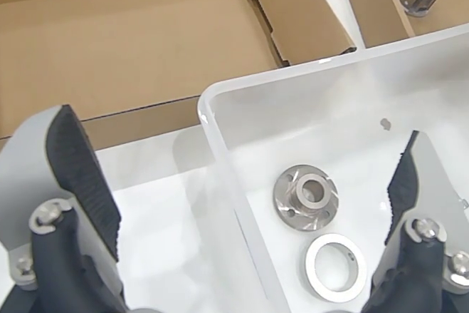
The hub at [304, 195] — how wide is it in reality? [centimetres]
5.7cm
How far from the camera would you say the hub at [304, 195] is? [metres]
0.293m
